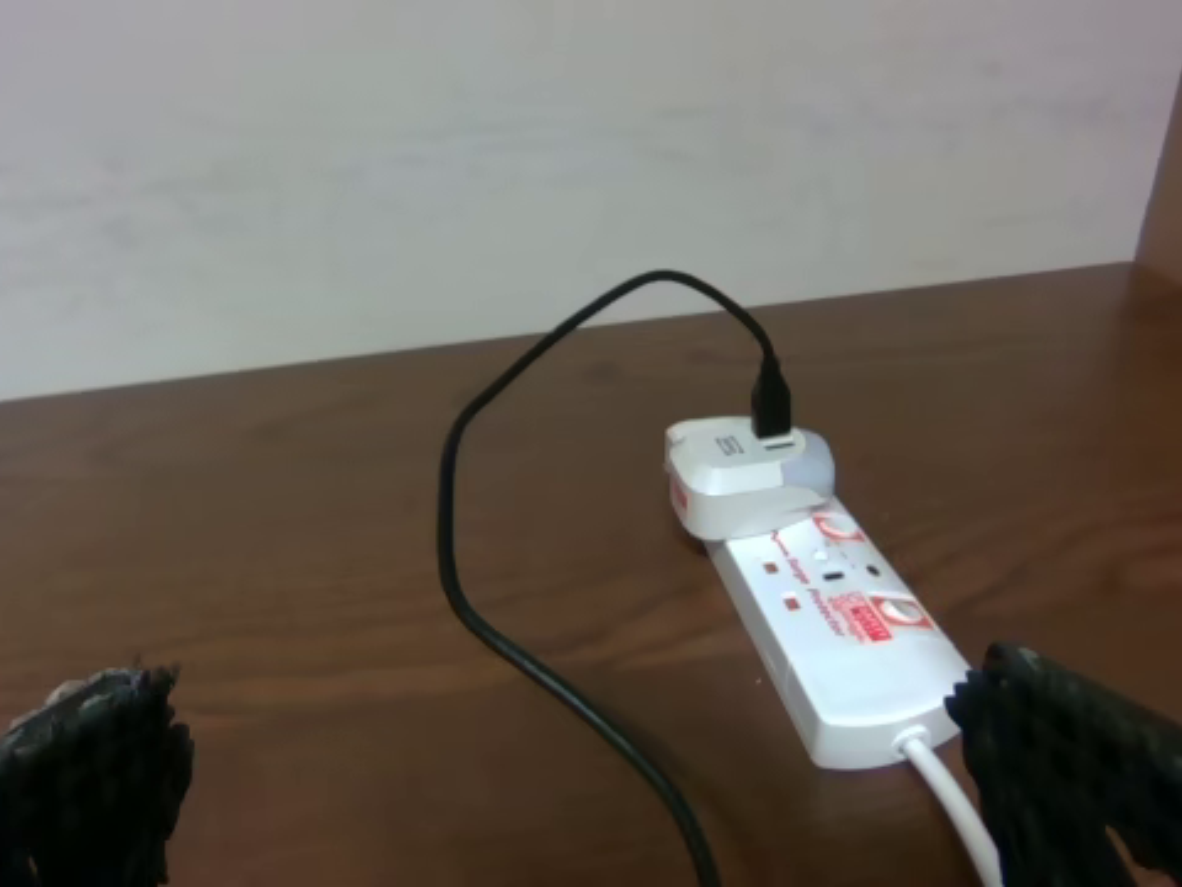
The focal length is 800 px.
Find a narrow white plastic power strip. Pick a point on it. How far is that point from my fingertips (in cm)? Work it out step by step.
Where the fingertips would meet: at (545, 733), depth ≈ 9.5 cm
Narrow white plastic power strip: at (863, 661), depth ≈ 28.6 cm
Ahead = object depth - fingertip depth = 28.6 - 9.5 = 19.1 cm
Right of the fingertips ≈ 11.4 cm
Down from the fingertips ≈ 4.5 cm
Total distance = sqrt(ahead^2 + right^2 + down^2) = sqrt(19.1^2 + 11.4^2 + 4.5^2) = 22.7 cm
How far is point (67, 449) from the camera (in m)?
0.525
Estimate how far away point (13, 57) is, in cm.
49.3
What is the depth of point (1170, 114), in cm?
60.6
